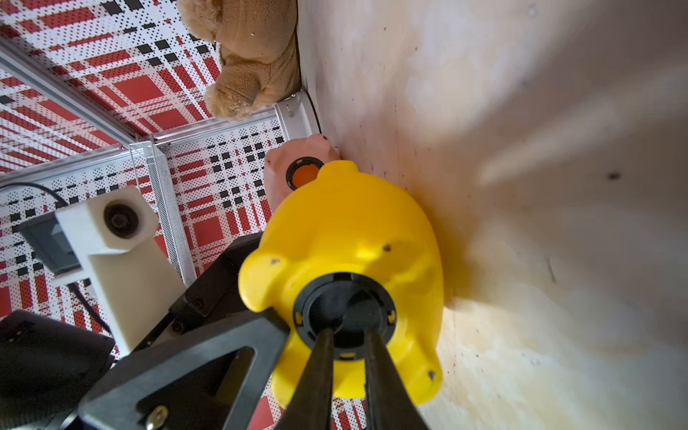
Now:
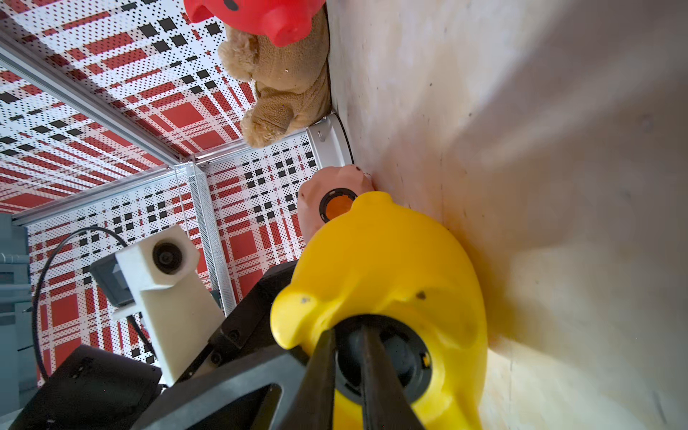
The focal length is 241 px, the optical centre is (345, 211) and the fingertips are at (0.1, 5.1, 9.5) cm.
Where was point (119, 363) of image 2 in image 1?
[65, 329]
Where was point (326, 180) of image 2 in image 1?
[294, 149]
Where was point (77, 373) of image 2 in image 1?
[14, 338]
